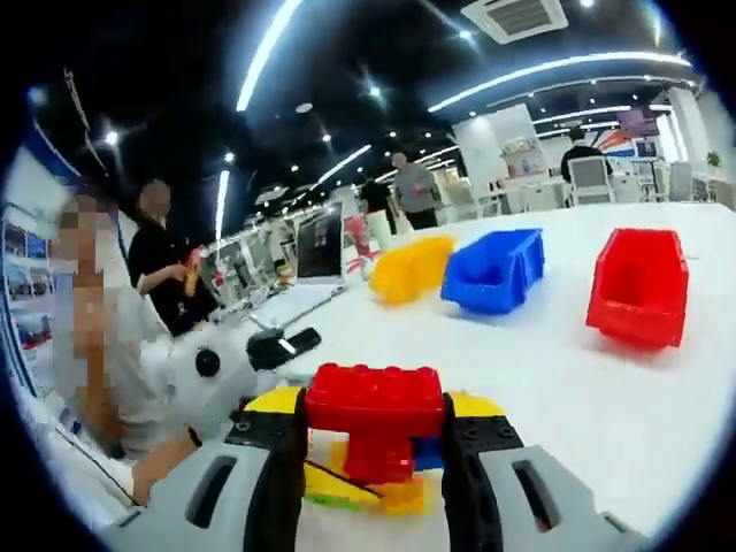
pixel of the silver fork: not found
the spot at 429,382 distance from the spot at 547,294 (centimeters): 28.7
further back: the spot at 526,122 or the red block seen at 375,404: spot at 526,122
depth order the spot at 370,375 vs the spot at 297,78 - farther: spot at 297,78
